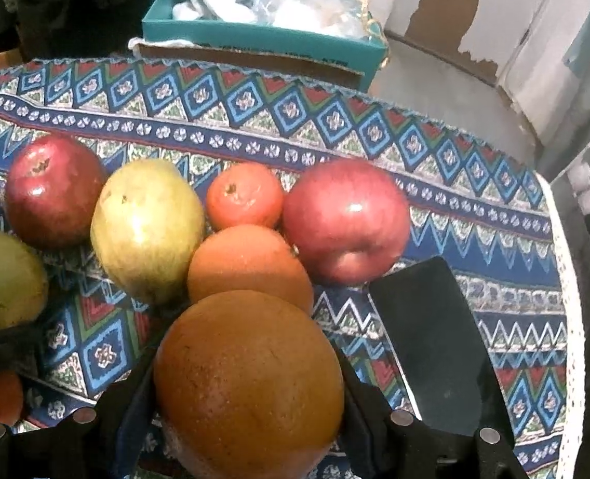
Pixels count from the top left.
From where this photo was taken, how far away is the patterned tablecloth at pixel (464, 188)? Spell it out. Twenty-six centimetres.
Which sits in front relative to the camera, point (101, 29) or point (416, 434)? Point (416, 434).
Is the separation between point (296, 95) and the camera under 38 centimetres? Yes.
